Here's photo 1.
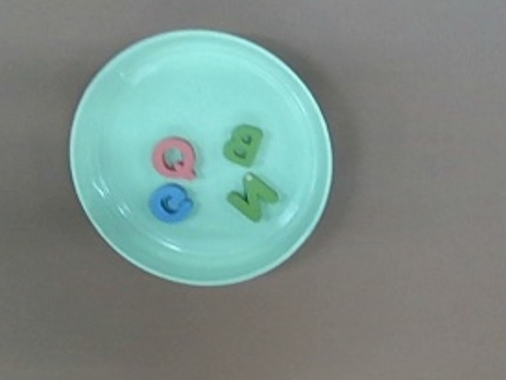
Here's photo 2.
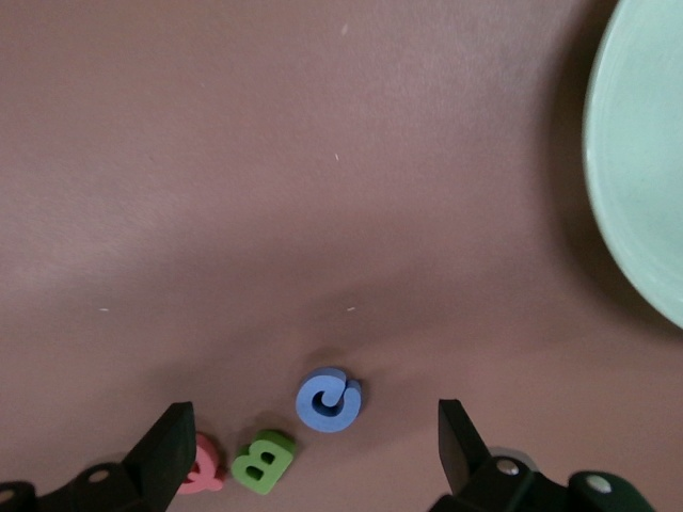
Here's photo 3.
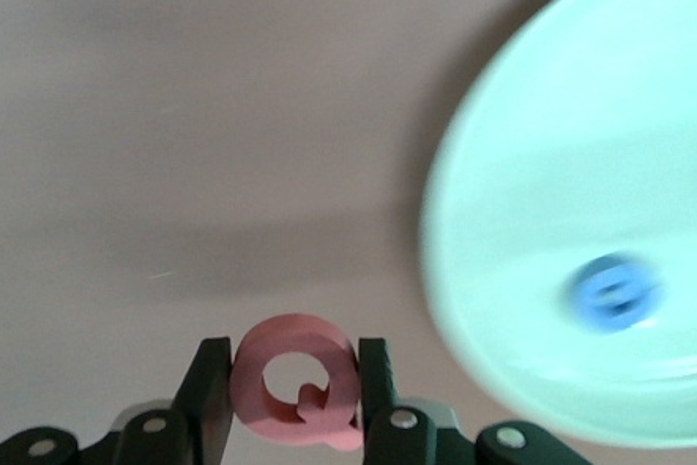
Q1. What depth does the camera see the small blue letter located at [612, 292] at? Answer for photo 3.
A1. about 9 inches

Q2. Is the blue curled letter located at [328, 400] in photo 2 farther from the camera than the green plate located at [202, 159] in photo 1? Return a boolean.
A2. false

